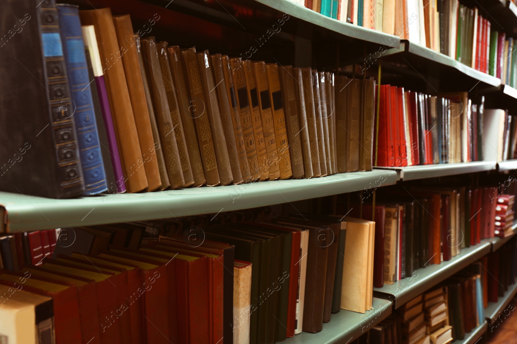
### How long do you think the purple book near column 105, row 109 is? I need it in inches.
8.7 inches.

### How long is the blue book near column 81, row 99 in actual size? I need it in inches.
9.1 inches.

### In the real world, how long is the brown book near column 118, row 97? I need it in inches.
9.8 inches.

